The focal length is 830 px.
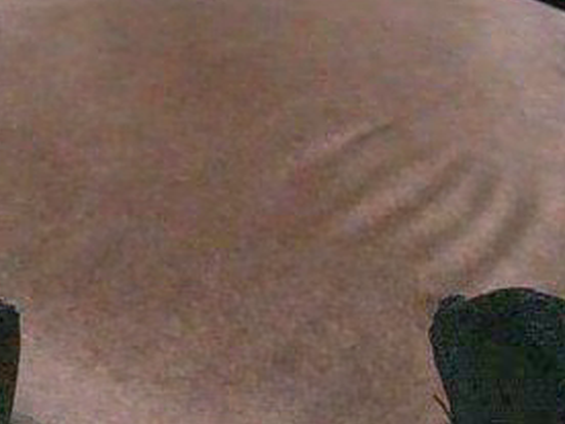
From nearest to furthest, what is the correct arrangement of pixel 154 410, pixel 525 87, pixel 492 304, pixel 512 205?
pixel 492 304 < pixel 154 410 < pixel 512 205 < pixel 525 87

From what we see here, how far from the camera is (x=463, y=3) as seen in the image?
62.0 cm

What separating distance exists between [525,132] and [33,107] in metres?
0.263

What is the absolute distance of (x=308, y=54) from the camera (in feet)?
1.659

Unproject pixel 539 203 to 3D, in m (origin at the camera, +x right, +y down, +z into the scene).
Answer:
(0.117, -0.003, 0.406)

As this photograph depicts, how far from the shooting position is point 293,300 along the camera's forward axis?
34.8 cm

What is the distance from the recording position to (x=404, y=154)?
16.64 inches

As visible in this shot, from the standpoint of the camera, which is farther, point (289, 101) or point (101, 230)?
point (289, 101)

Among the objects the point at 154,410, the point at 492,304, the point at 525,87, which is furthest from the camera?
the point at 525,87

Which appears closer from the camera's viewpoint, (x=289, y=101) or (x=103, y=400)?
(x=103, y=400)

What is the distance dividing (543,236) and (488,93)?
12.7cm

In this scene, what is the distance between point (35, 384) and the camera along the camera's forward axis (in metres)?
0.331

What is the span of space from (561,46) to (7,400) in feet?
1.771

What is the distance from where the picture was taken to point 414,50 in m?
0.530

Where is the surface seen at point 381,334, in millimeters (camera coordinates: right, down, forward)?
(38, 49, 338)

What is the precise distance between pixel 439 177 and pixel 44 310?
19.5cm

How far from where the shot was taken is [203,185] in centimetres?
39.6

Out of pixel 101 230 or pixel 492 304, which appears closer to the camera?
pixel 492 304

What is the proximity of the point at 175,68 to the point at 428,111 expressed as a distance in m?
0.143

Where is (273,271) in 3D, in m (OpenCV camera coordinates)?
(-0.005, 0.026, 0.358)

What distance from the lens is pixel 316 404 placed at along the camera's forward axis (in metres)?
0.317

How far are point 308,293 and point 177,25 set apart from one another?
245 mm

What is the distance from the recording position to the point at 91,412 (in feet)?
1.051
